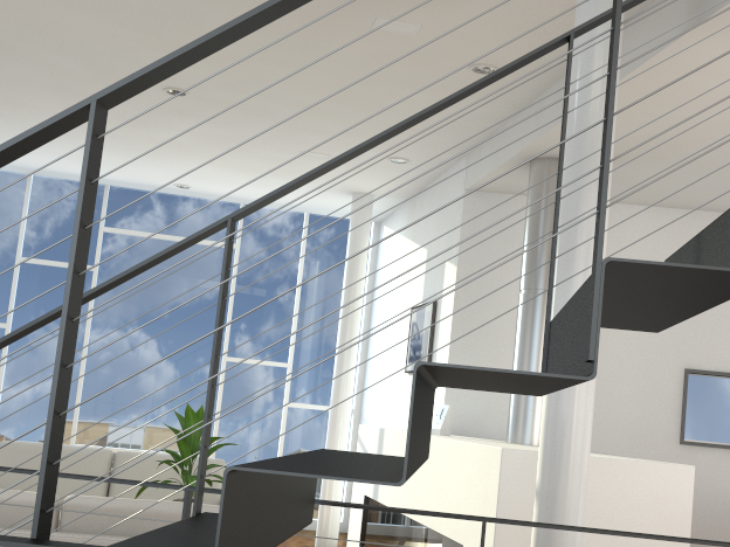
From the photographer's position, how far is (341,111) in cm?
524

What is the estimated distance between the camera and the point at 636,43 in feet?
11.9

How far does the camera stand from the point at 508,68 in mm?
2356

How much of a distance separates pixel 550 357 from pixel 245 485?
0.85 meters

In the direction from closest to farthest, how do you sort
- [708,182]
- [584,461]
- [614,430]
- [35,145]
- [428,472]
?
[35,145] < [584,461] < [428,472] < [708,182] < [614,430]

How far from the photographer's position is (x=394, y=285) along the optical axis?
7312mm

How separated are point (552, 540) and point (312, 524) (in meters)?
5.12

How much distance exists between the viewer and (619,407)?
218 inches

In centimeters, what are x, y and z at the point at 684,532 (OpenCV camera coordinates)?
(116, 94, 371)

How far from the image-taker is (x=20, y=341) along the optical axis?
25.0 ft

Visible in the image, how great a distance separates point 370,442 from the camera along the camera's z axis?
19.4 feet

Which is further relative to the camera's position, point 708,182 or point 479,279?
point 479,279

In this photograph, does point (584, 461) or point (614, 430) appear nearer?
point (584, 461)

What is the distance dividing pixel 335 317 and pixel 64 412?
6.60m

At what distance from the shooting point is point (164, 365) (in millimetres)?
7790

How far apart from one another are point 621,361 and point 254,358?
3.25 metres

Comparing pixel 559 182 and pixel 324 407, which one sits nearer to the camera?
pixel 559 182

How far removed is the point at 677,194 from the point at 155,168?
3520 mm

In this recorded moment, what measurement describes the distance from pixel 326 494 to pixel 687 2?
4473 mm

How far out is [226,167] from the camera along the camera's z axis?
6.81m

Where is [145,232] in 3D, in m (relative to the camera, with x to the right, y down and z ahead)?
(-1.64, -0.31, 7.87)

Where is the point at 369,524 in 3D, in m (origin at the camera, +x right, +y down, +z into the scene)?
(0.02, 1.39, 5.73)

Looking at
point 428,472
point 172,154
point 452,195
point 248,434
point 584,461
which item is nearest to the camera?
point 584,461
